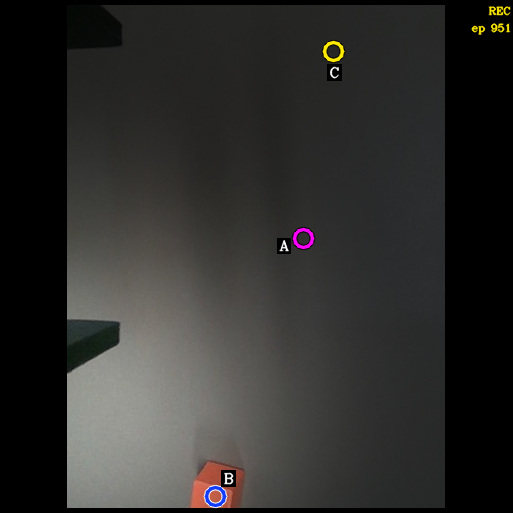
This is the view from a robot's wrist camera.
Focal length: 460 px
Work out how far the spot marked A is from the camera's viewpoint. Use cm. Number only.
56.1
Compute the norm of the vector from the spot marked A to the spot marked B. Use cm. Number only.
31.7
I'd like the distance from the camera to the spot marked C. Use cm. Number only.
53.4
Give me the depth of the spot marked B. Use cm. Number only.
56.6
